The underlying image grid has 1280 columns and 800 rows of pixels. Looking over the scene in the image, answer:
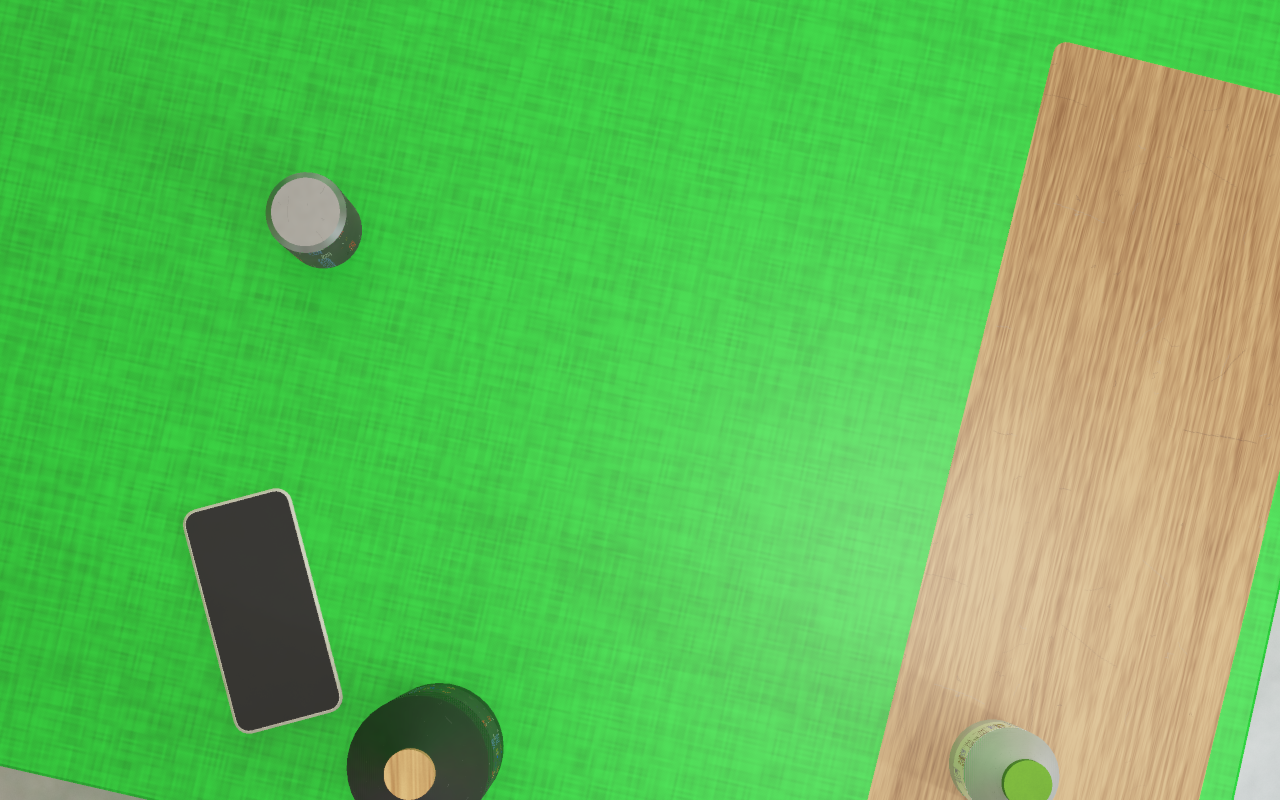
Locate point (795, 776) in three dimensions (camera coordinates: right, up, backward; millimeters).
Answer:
(106, -258, -2444)

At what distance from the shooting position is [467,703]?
7.582ft

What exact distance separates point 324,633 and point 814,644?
1.101 ft

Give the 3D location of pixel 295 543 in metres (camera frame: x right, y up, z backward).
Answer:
(-0.236, -0.098, -2.444)

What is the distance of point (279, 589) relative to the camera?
8.014ft

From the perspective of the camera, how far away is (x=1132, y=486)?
2452 millimetres

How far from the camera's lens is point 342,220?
2.330 m

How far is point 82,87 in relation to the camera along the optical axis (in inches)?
97.11

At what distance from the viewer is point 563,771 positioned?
2445 millimetres

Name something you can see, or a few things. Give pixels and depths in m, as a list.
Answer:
- can (313, 220): 2.327 m

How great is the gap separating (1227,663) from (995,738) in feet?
0.758

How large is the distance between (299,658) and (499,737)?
0.153 m

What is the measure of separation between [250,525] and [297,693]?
119mm

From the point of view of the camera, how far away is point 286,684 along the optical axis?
2.440 metres

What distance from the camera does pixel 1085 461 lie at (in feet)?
8.047
